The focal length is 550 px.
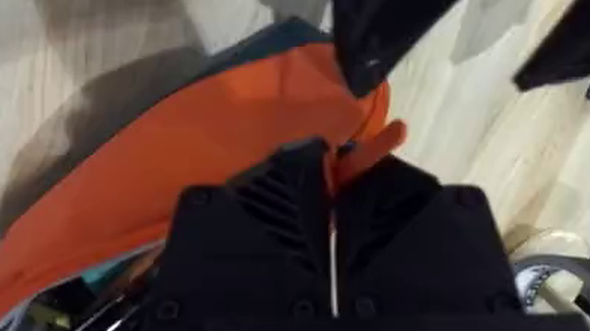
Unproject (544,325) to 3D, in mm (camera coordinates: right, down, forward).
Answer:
(50, 32, 110)

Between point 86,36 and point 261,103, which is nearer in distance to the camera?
point 261,103

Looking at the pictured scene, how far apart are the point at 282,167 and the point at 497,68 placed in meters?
0.232

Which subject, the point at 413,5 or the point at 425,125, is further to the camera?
the point at 425,125

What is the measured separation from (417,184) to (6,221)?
8.25 inches

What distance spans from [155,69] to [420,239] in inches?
6.73

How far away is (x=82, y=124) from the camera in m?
0.271

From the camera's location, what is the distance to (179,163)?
216 millimetres

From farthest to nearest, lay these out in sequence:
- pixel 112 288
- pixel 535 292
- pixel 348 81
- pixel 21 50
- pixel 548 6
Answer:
pixel 535 292, pixel 548 6, pixel 112 288, pixel 21 50, pixel 348 81

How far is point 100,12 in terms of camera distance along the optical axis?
0.824 feet

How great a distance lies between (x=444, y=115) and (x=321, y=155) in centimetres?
19.5

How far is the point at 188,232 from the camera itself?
155 mm

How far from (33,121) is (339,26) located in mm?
160

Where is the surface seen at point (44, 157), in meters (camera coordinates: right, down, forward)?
(-0.119, -0.004, 0.272)

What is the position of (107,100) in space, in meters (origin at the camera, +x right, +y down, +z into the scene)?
(-0.090, -0.032, 0.270)

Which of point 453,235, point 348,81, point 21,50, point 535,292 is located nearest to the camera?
point 453,235

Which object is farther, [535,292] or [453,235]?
[535,292]

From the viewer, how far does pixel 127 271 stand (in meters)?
0.276

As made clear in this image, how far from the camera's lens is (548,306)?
44.3 centimetres

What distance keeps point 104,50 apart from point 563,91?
304mm

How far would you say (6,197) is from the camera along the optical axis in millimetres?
274

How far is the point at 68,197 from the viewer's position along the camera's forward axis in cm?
21.8

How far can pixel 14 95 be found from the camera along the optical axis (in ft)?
0.835
